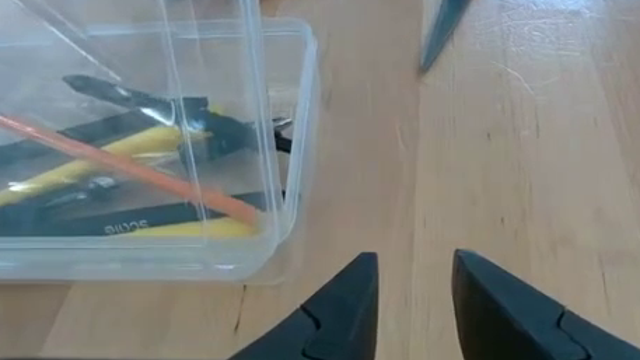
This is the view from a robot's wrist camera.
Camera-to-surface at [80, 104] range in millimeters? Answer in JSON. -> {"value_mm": 255}
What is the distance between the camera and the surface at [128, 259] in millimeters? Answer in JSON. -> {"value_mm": 190}
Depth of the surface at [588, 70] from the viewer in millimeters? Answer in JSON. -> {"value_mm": 230}
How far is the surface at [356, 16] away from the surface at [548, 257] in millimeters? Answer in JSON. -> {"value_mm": 183}
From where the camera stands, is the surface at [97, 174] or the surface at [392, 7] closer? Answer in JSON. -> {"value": "surface at [97, 174]"}
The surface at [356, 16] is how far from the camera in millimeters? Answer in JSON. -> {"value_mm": 280}
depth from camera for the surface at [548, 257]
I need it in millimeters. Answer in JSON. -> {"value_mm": 172}
